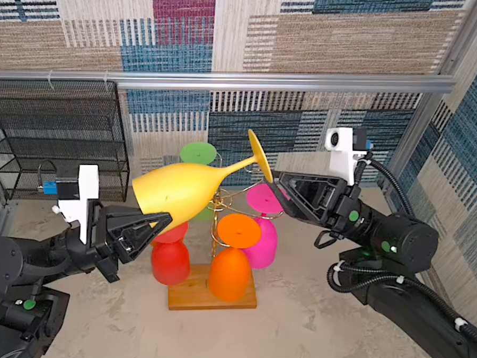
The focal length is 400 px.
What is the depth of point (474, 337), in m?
0.475
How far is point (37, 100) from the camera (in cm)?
103.3
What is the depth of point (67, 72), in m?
0.962
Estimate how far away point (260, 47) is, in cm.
94.0
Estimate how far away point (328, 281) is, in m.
0.617
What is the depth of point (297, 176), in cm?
53.1
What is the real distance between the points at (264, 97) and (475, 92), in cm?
46.6
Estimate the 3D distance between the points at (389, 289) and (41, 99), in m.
0.899
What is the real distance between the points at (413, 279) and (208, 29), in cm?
66.9
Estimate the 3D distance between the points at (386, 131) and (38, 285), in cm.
104.6
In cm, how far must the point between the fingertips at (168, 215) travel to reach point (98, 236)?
9.3
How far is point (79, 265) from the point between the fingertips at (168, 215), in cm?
13.2
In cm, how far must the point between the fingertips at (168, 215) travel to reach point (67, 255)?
13.8
